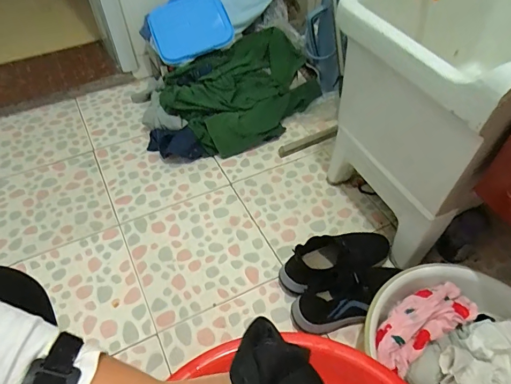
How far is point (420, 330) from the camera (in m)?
0.638
